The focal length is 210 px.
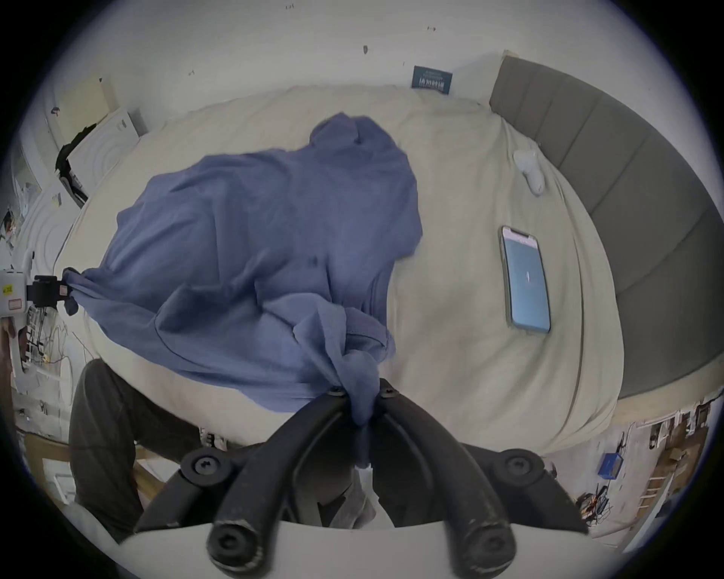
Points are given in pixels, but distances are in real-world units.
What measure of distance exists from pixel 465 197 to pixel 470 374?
24.3 centimetres

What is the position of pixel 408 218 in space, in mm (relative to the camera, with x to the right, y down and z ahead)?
(57, -86, 245)

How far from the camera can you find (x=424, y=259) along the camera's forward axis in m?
0.23

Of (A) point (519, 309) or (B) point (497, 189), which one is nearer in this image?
(A) point (519, 309)

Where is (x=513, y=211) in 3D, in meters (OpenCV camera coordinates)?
(0.239, -0.123, 0.269)

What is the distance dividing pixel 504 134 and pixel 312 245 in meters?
0.59

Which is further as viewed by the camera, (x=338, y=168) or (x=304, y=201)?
(x=338, y=168)

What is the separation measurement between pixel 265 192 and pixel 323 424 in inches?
11.23

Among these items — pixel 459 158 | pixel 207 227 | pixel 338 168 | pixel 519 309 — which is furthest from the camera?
pixel 459 158

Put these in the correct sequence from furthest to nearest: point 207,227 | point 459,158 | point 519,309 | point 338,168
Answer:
point 459,158 > point 338,168 > point 207,227 > point 519,309

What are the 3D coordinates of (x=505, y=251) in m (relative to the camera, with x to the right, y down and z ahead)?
(0.186, -0.050, 0.236)

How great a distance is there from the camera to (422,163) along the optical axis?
1.004ft

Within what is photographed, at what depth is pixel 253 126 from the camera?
392 mm

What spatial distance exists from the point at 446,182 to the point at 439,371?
0.882 feet

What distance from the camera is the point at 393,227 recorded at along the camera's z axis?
0.24m

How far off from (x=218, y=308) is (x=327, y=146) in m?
0.28

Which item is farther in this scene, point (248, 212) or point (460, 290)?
point (248, 212)

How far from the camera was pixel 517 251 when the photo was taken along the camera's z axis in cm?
23.6

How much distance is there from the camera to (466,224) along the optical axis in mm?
254

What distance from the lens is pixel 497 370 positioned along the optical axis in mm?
181

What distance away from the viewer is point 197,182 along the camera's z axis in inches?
10.72

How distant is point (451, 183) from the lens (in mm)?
287

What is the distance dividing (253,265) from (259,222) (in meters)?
0.07
